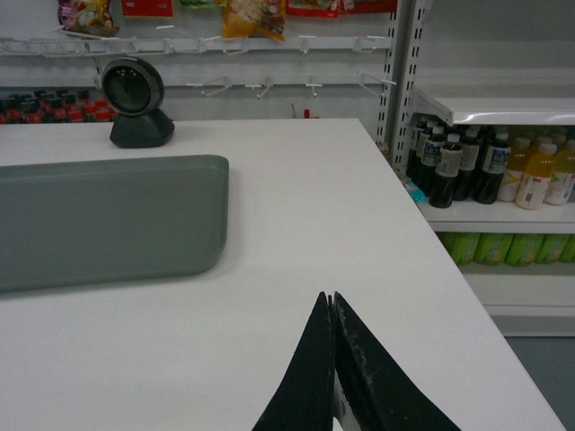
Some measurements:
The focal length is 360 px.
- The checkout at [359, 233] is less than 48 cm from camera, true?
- Yes.
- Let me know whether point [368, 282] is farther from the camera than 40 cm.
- No.
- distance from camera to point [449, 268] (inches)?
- Roughly 12.9 in.
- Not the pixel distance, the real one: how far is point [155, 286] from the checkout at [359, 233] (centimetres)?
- Roughly 20.5 cm.
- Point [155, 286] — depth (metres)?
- Roughly 0.307 m.
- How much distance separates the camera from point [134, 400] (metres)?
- Roughly 0.219 m.
